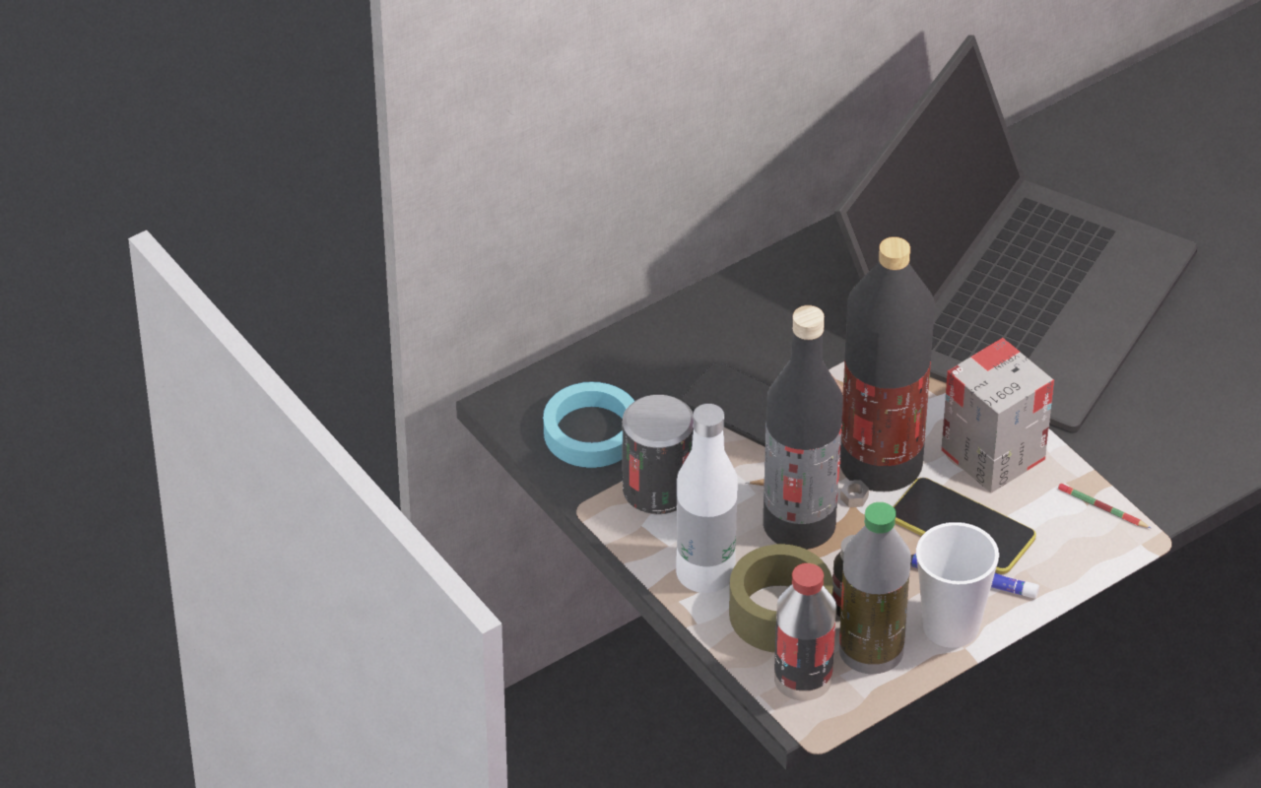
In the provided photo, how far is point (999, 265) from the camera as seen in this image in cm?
448.4

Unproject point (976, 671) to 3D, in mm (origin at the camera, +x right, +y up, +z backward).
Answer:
(417, -334, -4936)

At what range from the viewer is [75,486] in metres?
5.147

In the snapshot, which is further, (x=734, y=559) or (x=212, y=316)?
(x=734, y=559)

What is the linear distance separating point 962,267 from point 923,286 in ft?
1.232

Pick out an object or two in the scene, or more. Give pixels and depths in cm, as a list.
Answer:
- box (997, 415): 418.1 cm
- pencil (1101, 505): 424.5 cm

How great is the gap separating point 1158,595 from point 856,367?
0.998 m

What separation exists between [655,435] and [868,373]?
226 mm

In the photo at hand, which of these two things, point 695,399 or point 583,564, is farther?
point 583,564

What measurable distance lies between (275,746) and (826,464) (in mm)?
639

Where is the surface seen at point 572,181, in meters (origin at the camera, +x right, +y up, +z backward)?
(-0.062, 0.228, -4.405)

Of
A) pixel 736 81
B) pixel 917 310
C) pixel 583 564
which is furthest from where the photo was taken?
pixel 583 564

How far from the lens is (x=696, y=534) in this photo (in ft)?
13.482

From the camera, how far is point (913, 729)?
15.988ft

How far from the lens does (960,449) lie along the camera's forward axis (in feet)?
14.024

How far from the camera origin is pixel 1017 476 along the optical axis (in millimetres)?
4279

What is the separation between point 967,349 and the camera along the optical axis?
14.418 ft

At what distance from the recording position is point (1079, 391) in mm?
4351
